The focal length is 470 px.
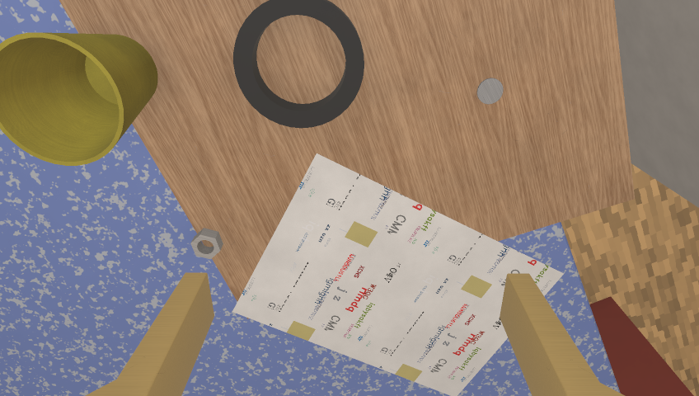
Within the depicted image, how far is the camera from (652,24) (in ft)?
2.672

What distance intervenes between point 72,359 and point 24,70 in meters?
0.362

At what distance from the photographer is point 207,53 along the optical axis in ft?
1.297

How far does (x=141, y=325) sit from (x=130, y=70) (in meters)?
0.308

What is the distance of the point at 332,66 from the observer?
0.402 meters

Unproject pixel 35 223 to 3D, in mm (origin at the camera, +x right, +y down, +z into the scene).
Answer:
(-312, 26, 463)

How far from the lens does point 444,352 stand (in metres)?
0.549

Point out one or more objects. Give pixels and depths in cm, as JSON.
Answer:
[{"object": "nut", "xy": [204, 249], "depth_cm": 47.2}, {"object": "cup", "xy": [72, 92], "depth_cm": 37.8}, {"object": "coin", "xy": [490, 91], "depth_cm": 41.2}]

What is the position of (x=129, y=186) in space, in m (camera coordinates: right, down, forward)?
(-0.211, -0.011, 0.448)

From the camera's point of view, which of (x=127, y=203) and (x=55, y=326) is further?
(x=55, y=326)

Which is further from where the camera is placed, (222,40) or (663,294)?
(663,294)

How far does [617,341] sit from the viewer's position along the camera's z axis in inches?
58.58

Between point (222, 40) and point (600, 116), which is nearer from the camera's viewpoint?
point (222, 40)

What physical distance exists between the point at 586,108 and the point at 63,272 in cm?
54.4

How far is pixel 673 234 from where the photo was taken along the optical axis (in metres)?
1.540

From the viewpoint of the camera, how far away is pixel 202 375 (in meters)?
0.557

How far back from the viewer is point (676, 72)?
31.88 inches

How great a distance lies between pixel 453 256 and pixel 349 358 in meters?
0.179
